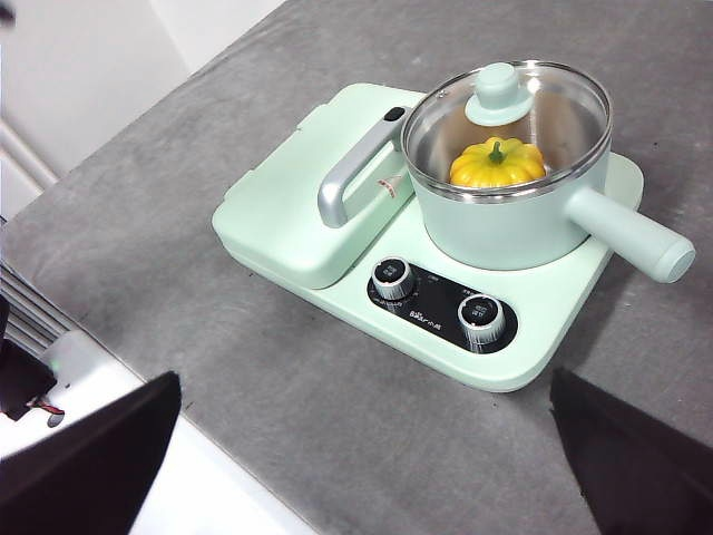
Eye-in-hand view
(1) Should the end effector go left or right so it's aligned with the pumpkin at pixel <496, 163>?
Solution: right
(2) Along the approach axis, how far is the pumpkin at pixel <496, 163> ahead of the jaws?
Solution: 31.9 centimetres
